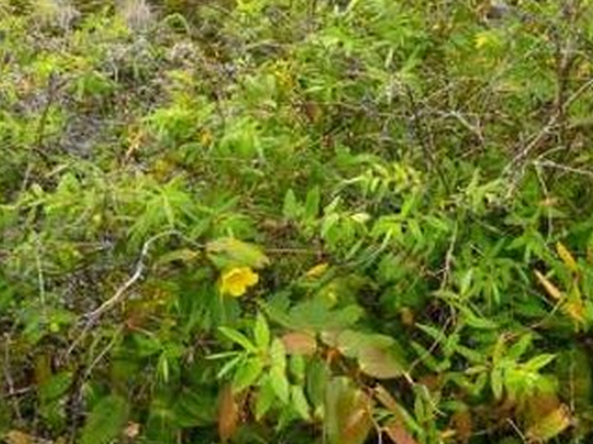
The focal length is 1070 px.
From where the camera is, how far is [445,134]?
2.33m

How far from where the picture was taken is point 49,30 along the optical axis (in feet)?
15.0

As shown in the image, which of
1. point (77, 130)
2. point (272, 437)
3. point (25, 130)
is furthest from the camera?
point (77, 130)

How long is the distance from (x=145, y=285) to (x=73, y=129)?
1564 millimetres

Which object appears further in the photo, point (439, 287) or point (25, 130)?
point (25, 130)

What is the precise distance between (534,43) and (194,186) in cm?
80

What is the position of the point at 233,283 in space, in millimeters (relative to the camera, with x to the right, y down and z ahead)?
(-101, 99, 1776)

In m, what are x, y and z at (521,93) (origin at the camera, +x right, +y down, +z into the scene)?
(0.49, -0.28, 2.32)

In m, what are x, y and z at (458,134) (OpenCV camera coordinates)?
(0.35, -0.19, 2.32)

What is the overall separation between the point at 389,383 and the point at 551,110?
699 millimetres

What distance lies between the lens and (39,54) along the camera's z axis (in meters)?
3.12

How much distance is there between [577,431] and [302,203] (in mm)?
715

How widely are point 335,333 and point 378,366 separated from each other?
0.11 metres

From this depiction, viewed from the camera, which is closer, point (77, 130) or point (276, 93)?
point (276, 93)

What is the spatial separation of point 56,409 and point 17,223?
1.34ft

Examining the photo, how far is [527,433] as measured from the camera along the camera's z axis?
202cm

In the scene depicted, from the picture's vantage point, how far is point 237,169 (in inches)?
91.0

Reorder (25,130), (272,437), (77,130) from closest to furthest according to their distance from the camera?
(272,437)
(25,130)
(77,130)

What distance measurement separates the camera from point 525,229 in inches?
84.6

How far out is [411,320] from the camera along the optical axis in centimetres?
210

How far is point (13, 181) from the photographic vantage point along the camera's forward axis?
2.61 metres

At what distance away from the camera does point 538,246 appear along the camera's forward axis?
80.4 inches
